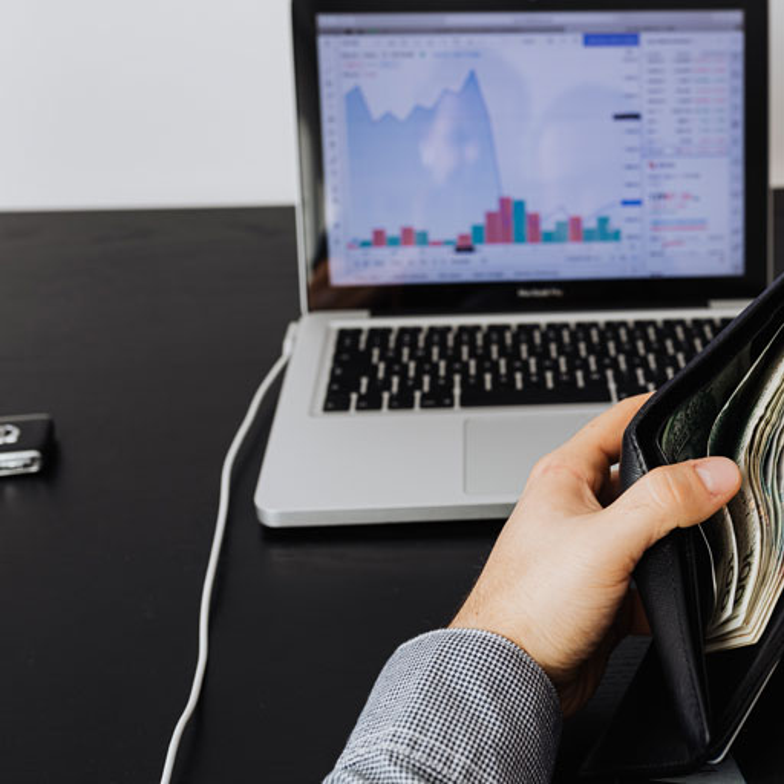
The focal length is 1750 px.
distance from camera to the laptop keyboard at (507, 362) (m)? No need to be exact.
0.97 meters
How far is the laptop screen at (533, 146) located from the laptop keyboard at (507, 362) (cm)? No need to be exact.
13 centimeters
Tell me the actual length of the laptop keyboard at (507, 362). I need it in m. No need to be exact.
0.22 meters
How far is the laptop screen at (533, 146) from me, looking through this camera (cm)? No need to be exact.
101 centimeters
